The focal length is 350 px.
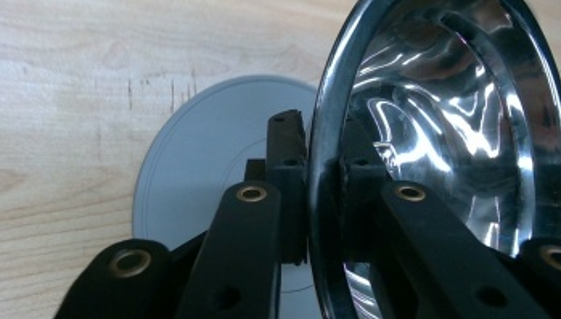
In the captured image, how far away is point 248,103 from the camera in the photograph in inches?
7.86

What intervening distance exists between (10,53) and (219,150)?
0.10 metres

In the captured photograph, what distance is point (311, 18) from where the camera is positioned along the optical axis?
0.24 meters

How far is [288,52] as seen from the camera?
225mm

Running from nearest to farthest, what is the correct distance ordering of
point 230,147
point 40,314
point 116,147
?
point 40,314, point 116,147, point 230,147

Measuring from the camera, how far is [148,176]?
0.17 meters

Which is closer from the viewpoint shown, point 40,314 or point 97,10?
point 40,314

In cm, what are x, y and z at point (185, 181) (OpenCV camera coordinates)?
(-4.7, 1.1, 17.3)

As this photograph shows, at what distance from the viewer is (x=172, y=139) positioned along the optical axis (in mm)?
175

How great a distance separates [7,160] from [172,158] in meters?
0.07

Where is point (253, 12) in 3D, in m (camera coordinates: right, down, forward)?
(-0.017, -0.093, 0.218)

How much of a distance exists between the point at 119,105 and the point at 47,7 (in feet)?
0.18

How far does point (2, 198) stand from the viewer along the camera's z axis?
144 mm

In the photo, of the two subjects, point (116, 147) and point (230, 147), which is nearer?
point (116, 147)

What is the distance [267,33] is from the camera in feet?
0.72

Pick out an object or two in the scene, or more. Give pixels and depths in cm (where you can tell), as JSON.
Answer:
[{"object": "bowl", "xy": [447, 121]}, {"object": "grey disc", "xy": [198, 169], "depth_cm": 17.7}]

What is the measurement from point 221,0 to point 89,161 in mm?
119

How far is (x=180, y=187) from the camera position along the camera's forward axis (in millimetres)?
172
